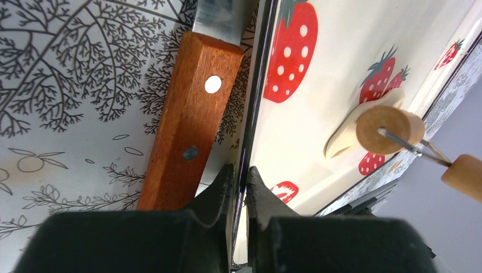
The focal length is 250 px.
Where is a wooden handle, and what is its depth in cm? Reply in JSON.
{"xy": [210, 57], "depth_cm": 8.2}
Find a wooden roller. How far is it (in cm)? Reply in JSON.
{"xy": [402, 123], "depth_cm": 19.3}
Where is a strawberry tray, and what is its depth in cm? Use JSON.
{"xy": [340, 51], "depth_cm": 15.0}
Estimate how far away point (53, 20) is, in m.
0.06
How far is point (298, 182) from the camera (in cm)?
22.7
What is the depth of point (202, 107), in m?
0.09
